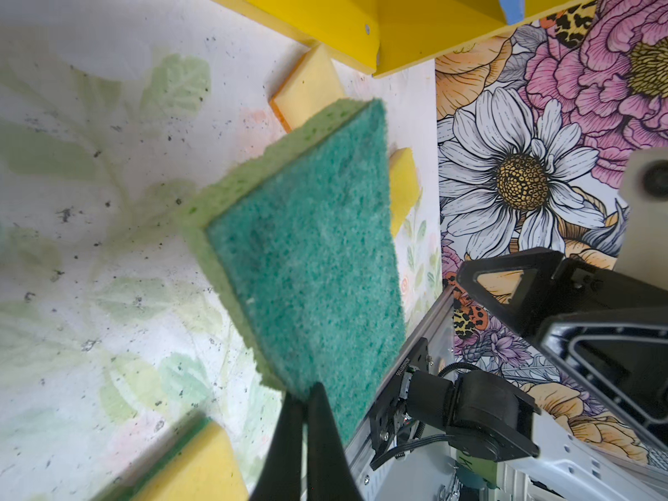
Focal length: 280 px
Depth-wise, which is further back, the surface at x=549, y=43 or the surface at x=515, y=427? surface at x=549, y=43
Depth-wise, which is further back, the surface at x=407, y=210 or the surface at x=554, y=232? surface at x=554, y=232
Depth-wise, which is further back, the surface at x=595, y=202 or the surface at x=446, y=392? surface at x=595, y=202
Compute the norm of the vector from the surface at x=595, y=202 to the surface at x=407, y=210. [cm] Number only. 37.6
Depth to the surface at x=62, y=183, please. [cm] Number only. 11.3
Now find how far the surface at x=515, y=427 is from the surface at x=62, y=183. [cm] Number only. 45.7
